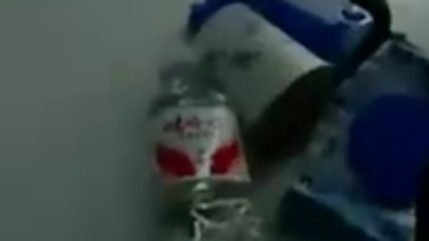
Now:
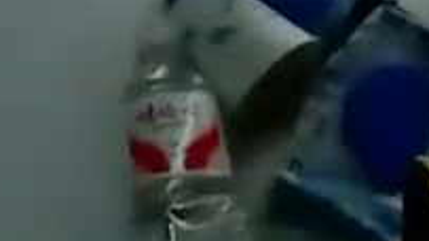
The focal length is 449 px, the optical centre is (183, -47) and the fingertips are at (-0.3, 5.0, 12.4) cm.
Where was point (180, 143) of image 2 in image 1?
[206, 151]
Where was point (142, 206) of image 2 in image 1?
[166, 206]
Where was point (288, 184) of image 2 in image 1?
[299, 196]
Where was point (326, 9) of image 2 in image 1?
[340, 39]
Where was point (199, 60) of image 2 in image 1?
[221, 80]
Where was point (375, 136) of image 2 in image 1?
[380, 159]
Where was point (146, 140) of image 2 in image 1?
[174, 147]
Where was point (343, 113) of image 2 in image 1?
[350, 137]
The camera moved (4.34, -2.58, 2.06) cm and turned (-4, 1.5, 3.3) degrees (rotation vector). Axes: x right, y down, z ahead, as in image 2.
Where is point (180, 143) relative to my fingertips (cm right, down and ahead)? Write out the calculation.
Same point in image 1: (206, 151)
Lens distortion: too large to triangulate
Depth ≈ 21.0 cm
Right of the camera ≈ -0.1 cm
Down from the camera ≈ 9.5 cm
Offset = (right, down, depth) - fingertips = (-0.1, 9.5, 21.0) - (-0.3, 5.0, 12.4) = (0.2, 4.5, 8.6) cm
Between the fingers? no
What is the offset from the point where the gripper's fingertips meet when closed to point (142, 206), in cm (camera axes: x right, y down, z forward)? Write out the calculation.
Same point in image 1: (166, 206)
Lens distortion: too large to triangulate
Depth ≈ 19.6 cm
Right of the camera ≈ -2.0 cm
Down from the camera ≈ 12.5 cm
Offset = (right, down, depth) - fingertips = (-2.0, 12.5, 19.6) - (-0.3, 5.0, 12.4) = (-1.7, 7.5, 7.2) cm
Between the fingers? no
